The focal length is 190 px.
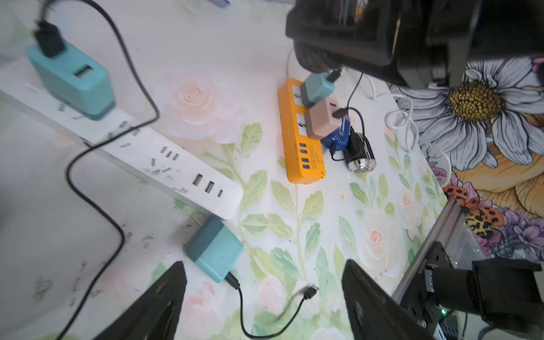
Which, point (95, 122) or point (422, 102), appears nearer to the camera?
point (95, 122)

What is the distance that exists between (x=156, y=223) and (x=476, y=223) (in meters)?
0.787

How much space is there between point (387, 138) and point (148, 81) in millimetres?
506

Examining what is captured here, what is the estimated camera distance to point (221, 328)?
19.1cm

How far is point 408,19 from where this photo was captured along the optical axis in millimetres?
99

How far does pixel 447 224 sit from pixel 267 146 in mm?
528

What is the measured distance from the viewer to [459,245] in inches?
18.89

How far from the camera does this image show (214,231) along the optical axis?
0.632 ft

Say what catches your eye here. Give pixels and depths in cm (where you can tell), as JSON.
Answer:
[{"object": "teal USB adapter", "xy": [216, 250], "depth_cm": 18.7}, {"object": "black cable", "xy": [242, 315]}, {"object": "orange power strip", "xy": [301, 148], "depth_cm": 28.0}, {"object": "white power strip", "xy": [165, 165], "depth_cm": 19.0}, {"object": "pink adapter", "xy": [323, 123], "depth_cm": 26.8}, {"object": "black shaver", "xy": [360, 156], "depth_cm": 34.6}]

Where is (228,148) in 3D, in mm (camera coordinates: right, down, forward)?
(-50, -21, 258)

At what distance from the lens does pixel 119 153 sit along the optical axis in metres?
0.175

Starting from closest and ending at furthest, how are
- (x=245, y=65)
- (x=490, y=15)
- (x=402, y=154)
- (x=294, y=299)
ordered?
(x=490, y=15) → (x=294, y=299) → (x=245, y=65) → (x=402, y=154)

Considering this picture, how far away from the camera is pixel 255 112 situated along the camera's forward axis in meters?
0.299

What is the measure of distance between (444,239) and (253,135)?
52.1 cm

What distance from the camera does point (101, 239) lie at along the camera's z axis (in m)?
0.169

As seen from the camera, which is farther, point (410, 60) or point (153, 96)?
point (153, 96)

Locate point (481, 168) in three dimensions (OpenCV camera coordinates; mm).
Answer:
(567, 11, 499)

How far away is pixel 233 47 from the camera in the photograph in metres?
0.319
